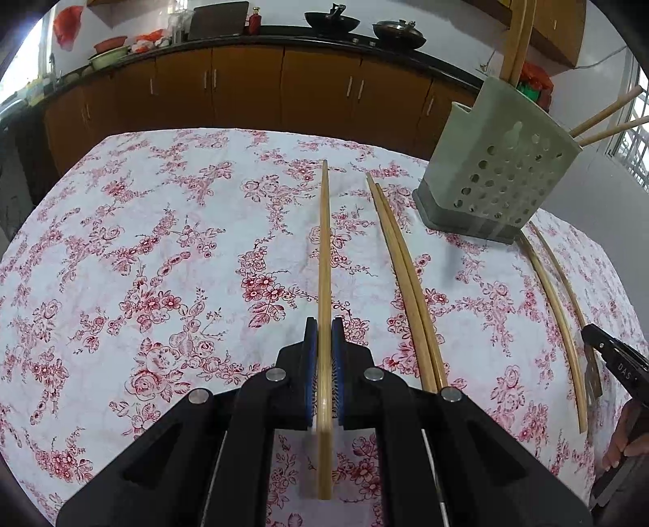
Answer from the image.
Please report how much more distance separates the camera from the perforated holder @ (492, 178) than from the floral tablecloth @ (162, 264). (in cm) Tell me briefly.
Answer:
Roughly 2.5 centimetres.
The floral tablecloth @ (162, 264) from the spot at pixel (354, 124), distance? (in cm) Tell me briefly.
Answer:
~129.5 centimetres
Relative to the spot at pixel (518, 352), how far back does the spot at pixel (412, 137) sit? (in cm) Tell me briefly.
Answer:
That's about 106.2 centimetres.
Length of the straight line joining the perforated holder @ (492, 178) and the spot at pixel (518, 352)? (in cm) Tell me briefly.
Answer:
About 13.8 centimetres.
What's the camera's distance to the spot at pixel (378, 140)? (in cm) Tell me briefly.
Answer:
Somewhere near 123.2 centimetres.
